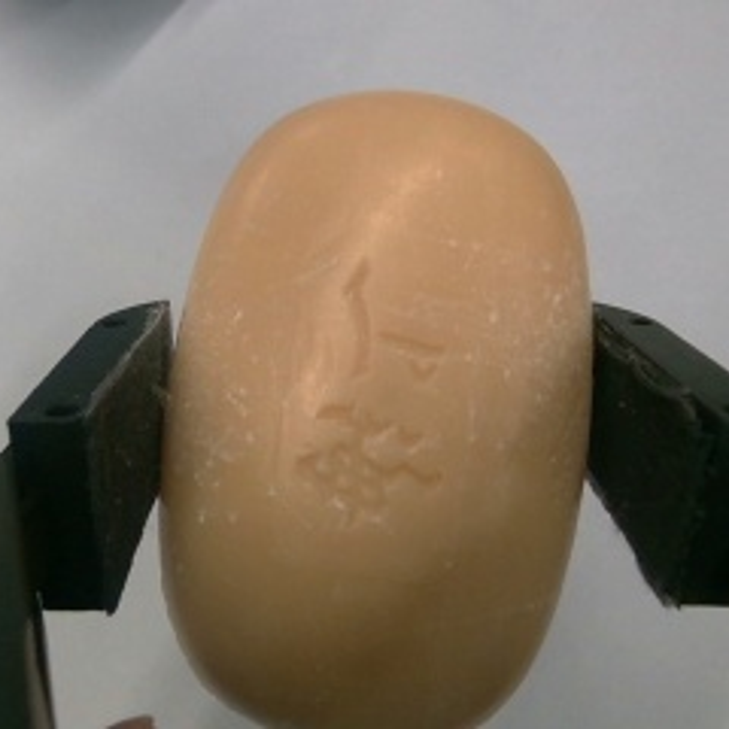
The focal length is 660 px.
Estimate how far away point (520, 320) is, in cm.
8.5
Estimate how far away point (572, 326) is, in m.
0.090
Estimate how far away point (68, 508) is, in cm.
7.5
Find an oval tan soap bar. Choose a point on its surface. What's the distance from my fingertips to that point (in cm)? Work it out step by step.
Where the fingertips would meet: at (357, 336), depth ≈ 10.8 cm
Oval tan soap bar: at (375, 457), depth ≈ 7.9 cm
Forward = object depth − fingertip depth = 7.9 − 10.8 = -2.9 cm
Right of the fingertips ≈ 0.1 cm
Down from the fingertips ≈ 1.6 cm
Total distance = √(forward² + right² + down²) = √((-2.9)² + 0.1² + 1.6²) = 3.3 cm
